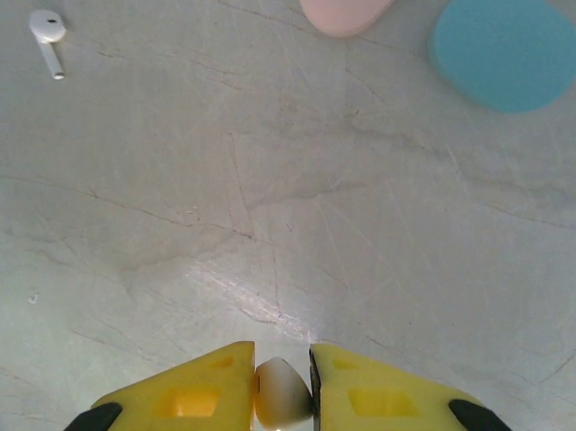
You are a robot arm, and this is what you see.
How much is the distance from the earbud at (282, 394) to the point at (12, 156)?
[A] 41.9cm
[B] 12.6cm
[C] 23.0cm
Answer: C
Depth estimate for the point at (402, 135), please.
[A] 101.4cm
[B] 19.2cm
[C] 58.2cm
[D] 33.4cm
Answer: B
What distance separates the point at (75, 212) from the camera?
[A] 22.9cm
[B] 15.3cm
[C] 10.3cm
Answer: A
